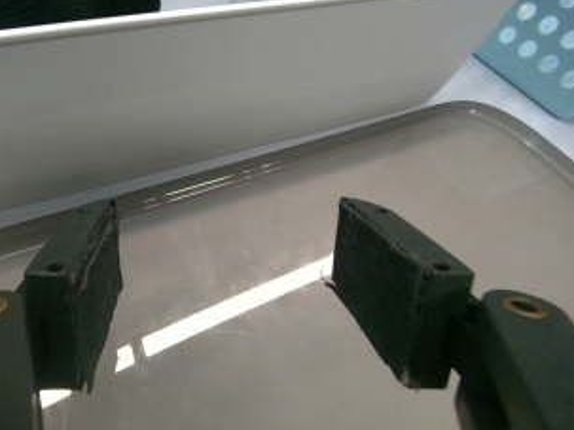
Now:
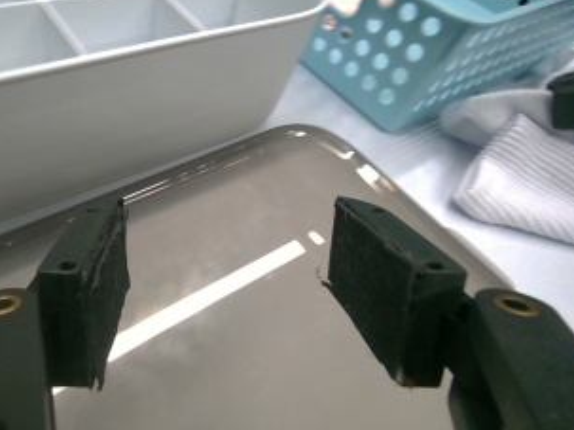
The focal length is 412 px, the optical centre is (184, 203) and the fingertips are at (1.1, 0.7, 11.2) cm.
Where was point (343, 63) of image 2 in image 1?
[518, 43]
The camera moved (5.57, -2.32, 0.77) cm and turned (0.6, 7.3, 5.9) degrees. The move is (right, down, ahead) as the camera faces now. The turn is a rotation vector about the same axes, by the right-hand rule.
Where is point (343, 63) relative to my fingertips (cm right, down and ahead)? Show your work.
Same point in image 1: (518, 43)
Lens distortion: small
Without the rotation = (518, 43) rotated by (-0.6, -7.3, -5.9) degrees = (422, 33)
Parallax in x = 422 - 343 = 79 px
Pixels from centre = 422 - 184 = 238 px
Depth = (focal length * move right - pixels from centre * move ahead) / parallax = (412 * 5.57 - 238 * 0.77) / 79 = (2294.84 - 183.26) / 79 = 2111.58 / 79 = 26.7 cm
Right of the camera: about 10.4 cm
Down from the camera: about -9.2 cm
From the fingertips = (right, down, depth) - fingertips = (10.4, -9.2, 26.7) - (1.1, 0.7, 11.2) = (9.3, -9.9, 15.5) cm
Between the fingers? no
